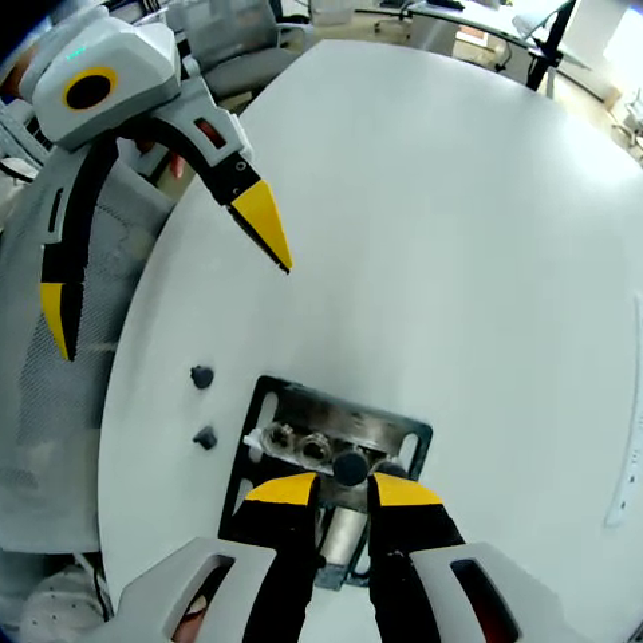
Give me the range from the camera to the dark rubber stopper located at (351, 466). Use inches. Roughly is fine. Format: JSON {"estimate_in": 6}
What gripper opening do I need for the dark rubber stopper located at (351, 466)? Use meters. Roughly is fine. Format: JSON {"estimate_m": 0.02}
